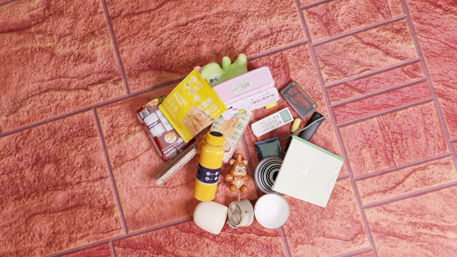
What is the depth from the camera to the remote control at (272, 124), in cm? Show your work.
Edges: (252, 131), (290, 113)
True size across the view ≈ 14.8 cm
Apparent size = √((290 − 252)² + (131 − 113)²) = 42 px
Focal length ≈ 330 px
Depth = focal length × true size / apparent size = 330 × 14.8 / 42 = 116.3 cm
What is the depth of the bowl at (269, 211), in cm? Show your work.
Edges: (254, 211), (289, 211)
True size across the view ≈ 11.9 cm
Apparent size = 289 − 254 = 35 px
Depth = focal length × true size / apparent size = 330 × 11.9 / 35 = 112.2 cm
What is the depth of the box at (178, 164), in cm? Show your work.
Edges: (156, 183), (196, 146)
True size across the view ≈ 19.2 cm
Apparent size = √((196 − 156)² + (183 − 146)²) = 54 px
Depth = focal length × true size / apparent size = 330 × 19.2 / 54 = 117.3 cm
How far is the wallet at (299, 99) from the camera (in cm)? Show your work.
Edges: (287, 85), (310, 113)
True size across the view ≈ 12.5 cm
Apparent size = √((310 − 287)² + (113 − 85)²) = 36 px
Depth = focal length × true size / apparent size = 330 × 12.5 / 36 = 114.6 cm
